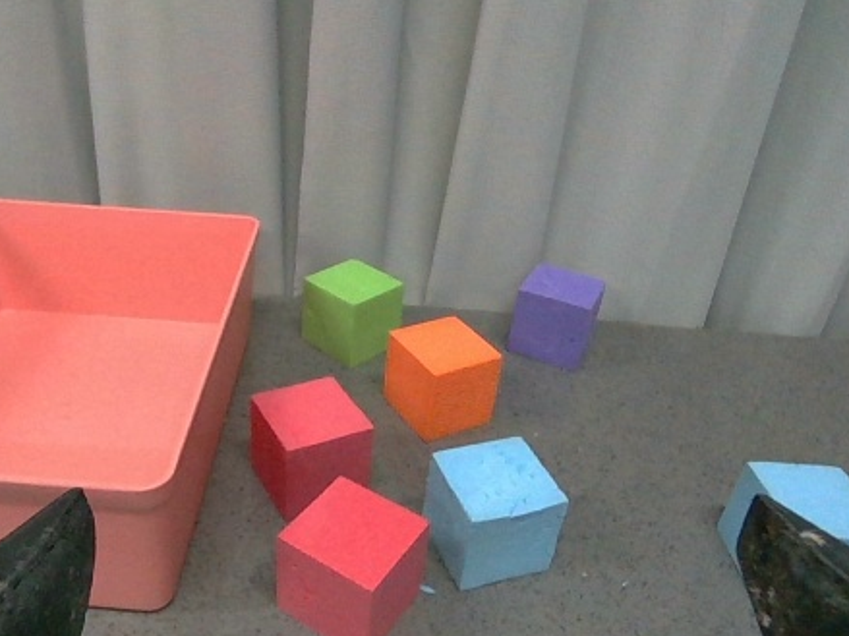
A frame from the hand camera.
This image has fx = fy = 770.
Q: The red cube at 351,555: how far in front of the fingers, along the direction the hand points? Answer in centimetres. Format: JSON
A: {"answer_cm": 21.7}
